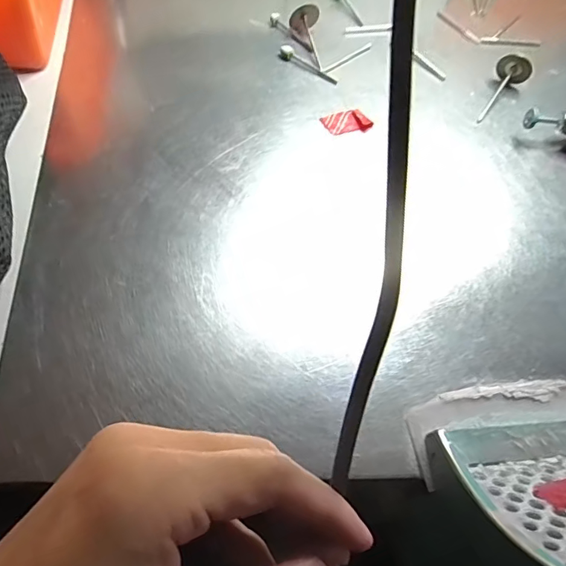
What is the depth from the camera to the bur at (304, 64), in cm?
31.9
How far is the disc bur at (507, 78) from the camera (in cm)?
30.5
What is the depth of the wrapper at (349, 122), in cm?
29.6
